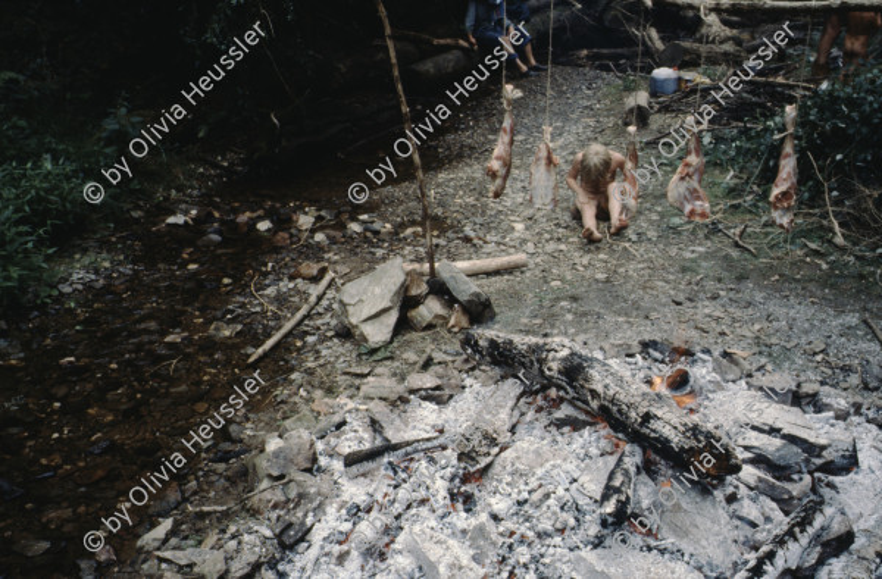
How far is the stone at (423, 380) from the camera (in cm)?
379.7
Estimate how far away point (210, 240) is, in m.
5.93
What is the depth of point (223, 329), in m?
4.71
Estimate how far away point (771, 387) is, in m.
3.46
